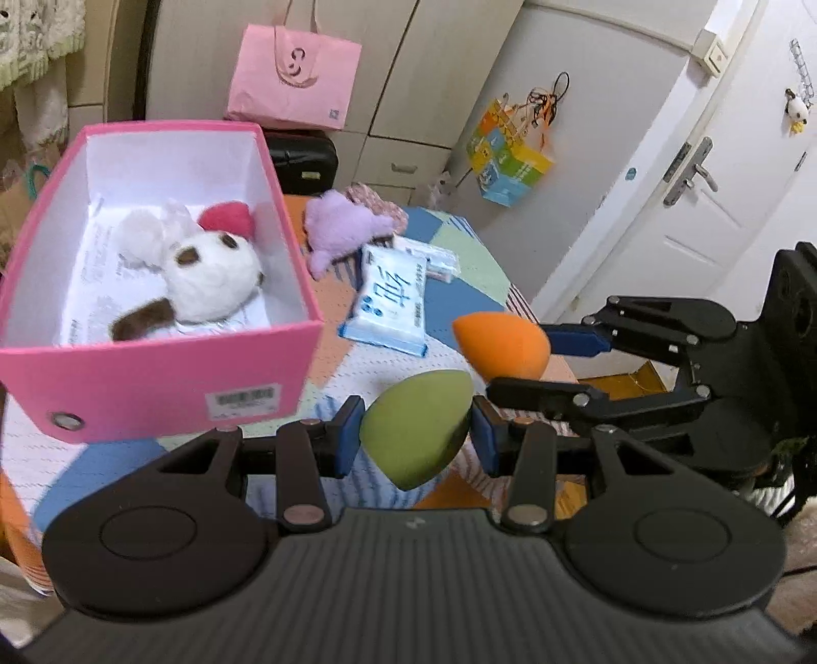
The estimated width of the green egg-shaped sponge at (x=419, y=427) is 3.6 cm.
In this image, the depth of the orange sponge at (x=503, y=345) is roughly 18.5 cm.
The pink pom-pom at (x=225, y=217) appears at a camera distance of 33.9 cm.
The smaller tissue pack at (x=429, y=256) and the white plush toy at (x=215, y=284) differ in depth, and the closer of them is the white plush toy.
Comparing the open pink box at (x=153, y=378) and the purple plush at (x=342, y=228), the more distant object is the purple plush.
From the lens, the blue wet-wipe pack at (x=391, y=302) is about 37.3 cm away.
